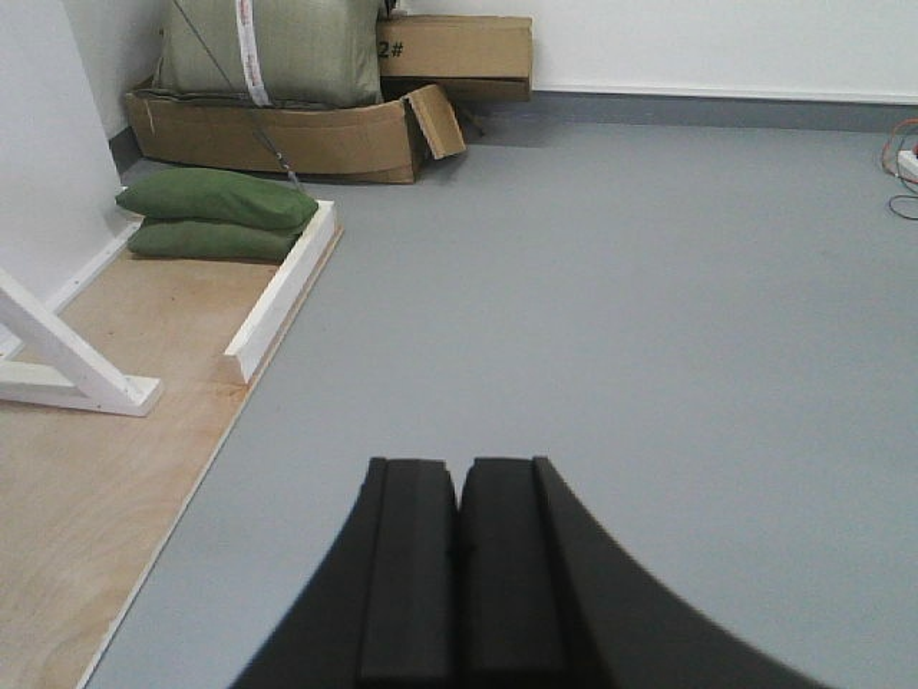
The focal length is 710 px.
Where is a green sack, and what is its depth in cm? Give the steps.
Location: (180, 193)
Endpoints: (127, 188), (317, 207)
Size in the image = sqrt((317 - 127)^2 + (207 - 188)^2) = 191 px
Real size ≈ 47.1 cm
Depth = focal length * real size / size in the image = 710 * 47.1 / 191 = 175.1 cm
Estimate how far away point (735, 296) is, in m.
1.707
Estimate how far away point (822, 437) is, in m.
1.337
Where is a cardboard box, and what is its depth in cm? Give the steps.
Location: (377, 142)
Endpoints: (135, 134), (461, 134)
Size in the image = 461 - 135 = 326 px
Real size ≈ 103.8 cm
Depth = focal length * real size / size in the image = 710 * 103.8 / 326 = 226.1 cm
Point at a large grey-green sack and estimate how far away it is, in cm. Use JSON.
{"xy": [317, 43], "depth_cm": 197.7}
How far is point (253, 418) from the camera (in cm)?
140.2
